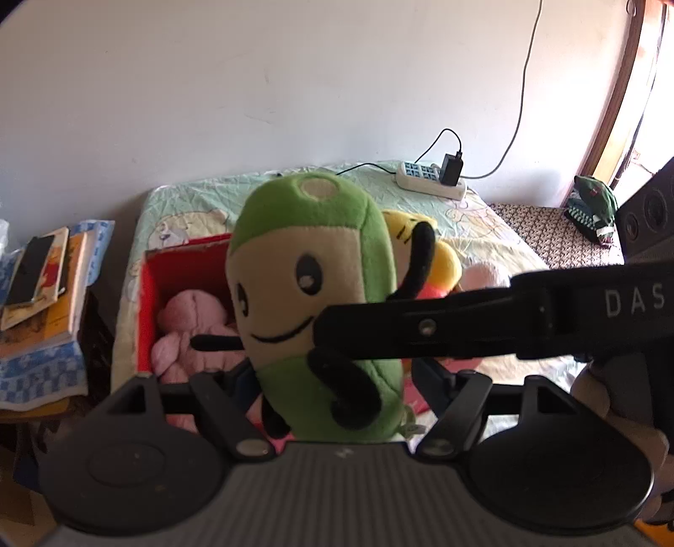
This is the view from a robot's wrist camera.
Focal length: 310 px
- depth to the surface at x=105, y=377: 517 millimeters
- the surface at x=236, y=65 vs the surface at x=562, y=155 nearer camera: The surface at x=236, y=65
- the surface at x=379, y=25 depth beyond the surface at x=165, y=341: 272 millimeters
